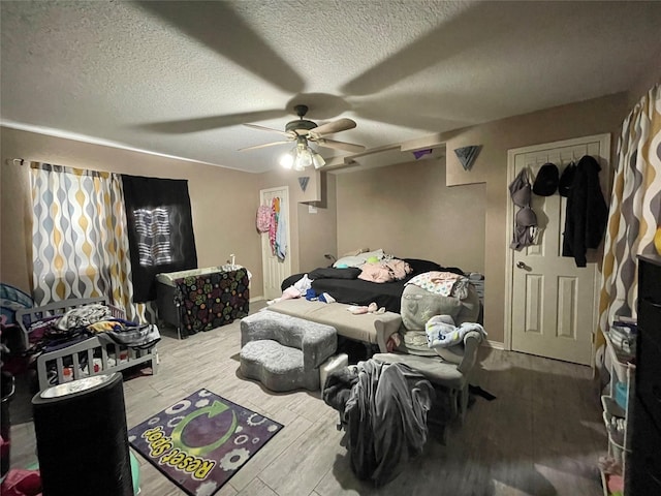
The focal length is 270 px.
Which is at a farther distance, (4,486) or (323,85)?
(323,85)

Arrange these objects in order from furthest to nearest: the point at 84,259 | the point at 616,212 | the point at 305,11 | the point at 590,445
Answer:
1. the point at 84,259
2. the point at 616,212
3. the point at 590,445
4. the point at 305,11

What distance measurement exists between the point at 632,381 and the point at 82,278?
4.60 metres

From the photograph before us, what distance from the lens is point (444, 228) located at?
4.27m

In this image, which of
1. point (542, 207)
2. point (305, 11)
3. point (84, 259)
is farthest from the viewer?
point (84, 259)

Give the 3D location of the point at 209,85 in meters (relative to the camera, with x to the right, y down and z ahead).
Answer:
(-0.90, -1.21, 2.00)

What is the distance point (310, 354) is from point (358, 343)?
89 cm

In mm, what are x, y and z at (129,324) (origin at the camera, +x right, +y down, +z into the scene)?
(-2015, 772, 2709)

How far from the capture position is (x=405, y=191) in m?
4.63

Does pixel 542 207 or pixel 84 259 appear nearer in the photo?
pixel 542 207

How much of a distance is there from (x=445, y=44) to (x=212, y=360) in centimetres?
331

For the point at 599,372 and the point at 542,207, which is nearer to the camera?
the point at 599,372

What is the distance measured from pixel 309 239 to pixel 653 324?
424 centimetres

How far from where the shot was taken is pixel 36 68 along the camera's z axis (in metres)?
1.74

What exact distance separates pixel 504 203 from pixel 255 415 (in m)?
3.05

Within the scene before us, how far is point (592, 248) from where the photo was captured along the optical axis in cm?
239

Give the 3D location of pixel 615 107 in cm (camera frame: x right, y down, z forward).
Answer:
(241, -119, 229)

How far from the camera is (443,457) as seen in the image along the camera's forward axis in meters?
1.59

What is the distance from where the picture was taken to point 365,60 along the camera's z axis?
175cm

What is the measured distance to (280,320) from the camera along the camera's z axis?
2619 millimetres

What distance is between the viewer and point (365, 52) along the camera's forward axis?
1668 millimetres

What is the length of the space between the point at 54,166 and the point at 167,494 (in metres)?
3.36

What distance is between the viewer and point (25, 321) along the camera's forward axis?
266 centimetres
